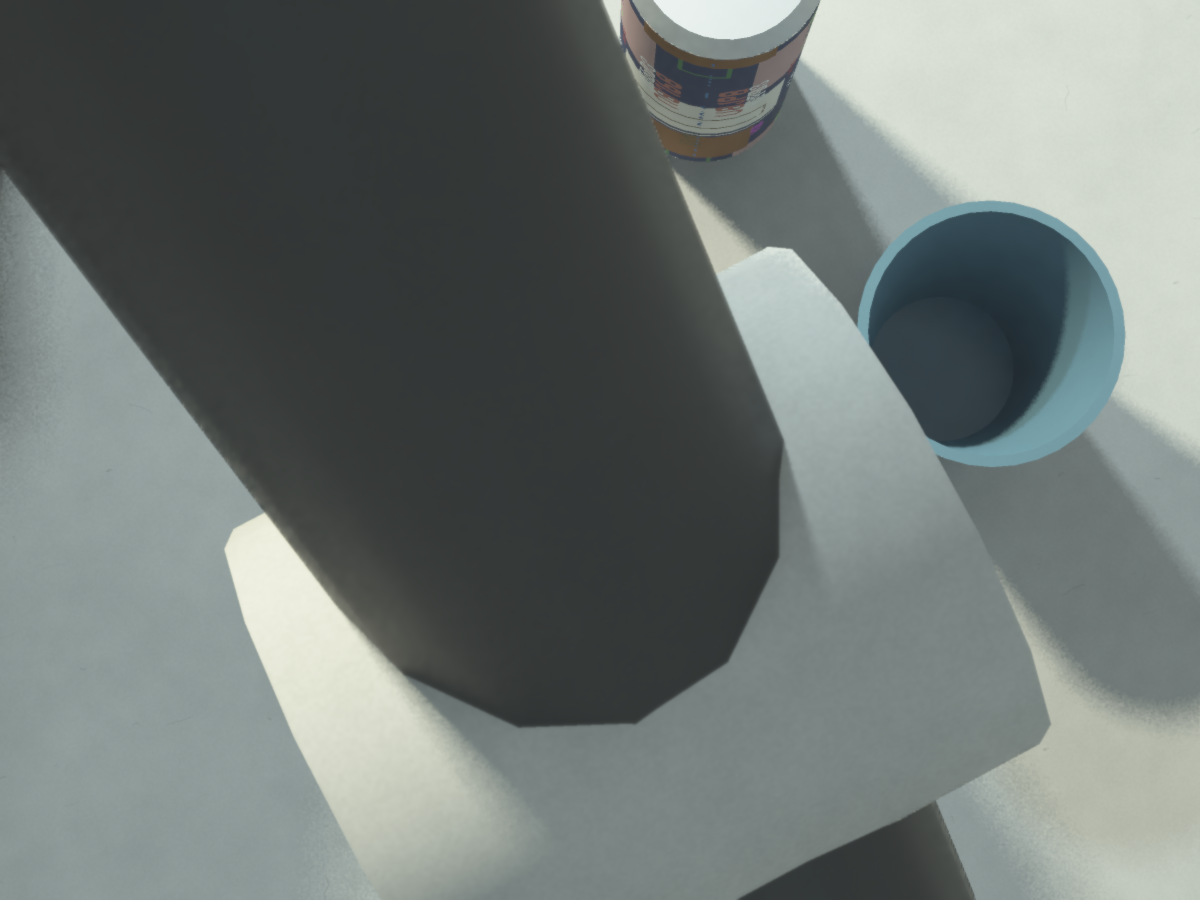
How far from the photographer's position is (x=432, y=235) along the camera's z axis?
0.19 m

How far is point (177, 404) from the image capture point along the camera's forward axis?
676 millimetres

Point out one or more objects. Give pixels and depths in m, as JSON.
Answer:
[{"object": "cup", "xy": [995, 330], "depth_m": 0.674}]

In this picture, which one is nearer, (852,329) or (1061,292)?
(852,329)

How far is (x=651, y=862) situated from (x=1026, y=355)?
1.395ft

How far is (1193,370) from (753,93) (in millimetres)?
180

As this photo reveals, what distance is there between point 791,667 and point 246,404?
8.0 cm

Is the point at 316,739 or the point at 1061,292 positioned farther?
the point at 1061,292

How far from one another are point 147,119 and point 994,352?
20.59 inches

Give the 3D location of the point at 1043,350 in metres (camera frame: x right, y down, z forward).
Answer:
(0.132, -0.030, 0.645)

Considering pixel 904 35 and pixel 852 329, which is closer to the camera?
pixel 852 329

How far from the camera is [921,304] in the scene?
0.68 meters

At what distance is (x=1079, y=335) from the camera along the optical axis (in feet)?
2.02

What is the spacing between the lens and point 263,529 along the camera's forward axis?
0.28 m

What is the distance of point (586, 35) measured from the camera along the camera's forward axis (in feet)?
0.66

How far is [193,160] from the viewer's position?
0.589 feet

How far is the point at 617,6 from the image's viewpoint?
2.250 ft

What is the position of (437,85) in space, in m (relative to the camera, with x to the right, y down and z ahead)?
(-0.014, -0.031, 0.182)
